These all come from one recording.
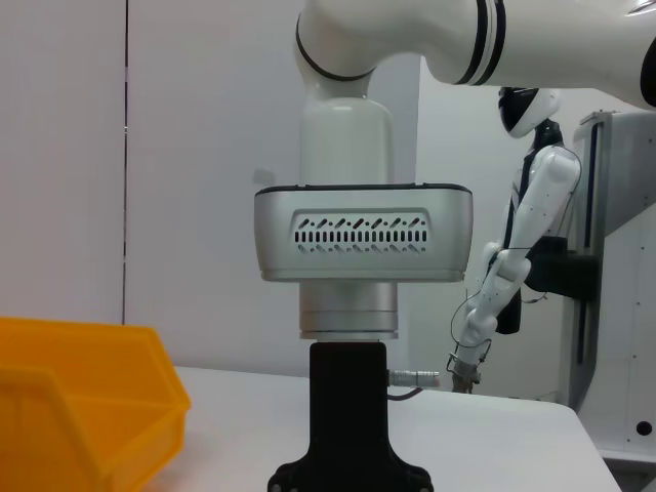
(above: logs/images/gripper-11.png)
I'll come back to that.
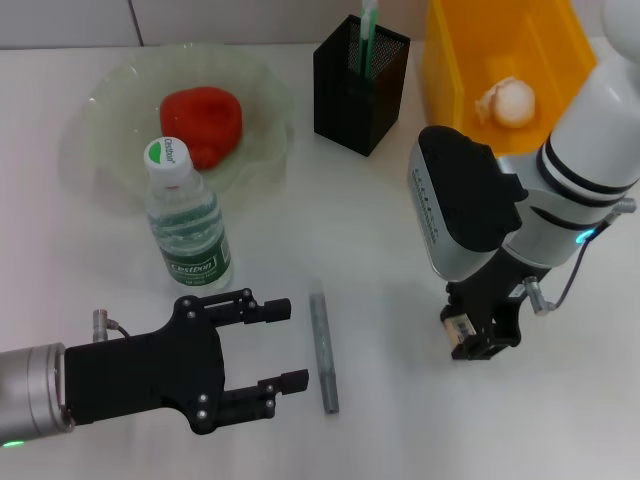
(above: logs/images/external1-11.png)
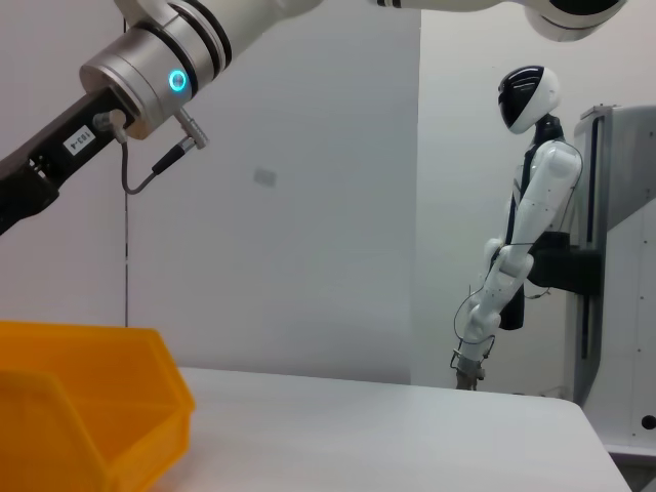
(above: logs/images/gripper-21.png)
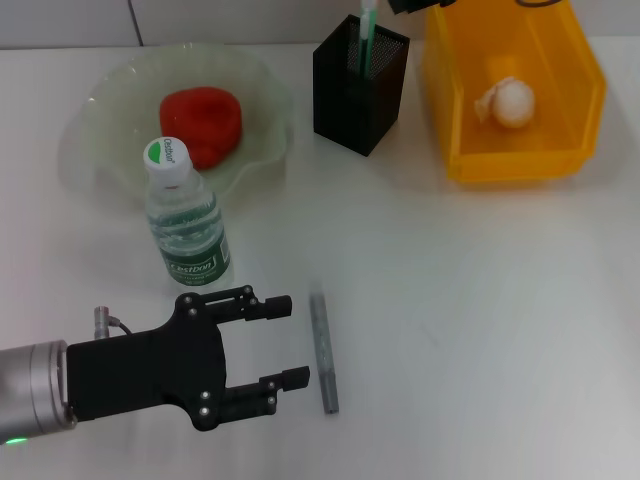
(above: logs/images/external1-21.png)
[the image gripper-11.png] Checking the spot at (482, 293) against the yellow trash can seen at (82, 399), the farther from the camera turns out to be the spot at (482, 293).
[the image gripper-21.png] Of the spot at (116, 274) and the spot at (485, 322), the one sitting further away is the spot at (485, 322).
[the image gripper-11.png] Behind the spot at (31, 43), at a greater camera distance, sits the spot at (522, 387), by 1.69 m.
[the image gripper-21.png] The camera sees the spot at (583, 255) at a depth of 1.87 m.
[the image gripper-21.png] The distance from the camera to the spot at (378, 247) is 0.81 m.
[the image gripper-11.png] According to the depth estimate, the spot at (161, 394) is 0.51 m from the camera.
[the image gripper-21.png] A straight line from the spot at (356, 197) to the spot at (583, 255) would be 1.28 m long.
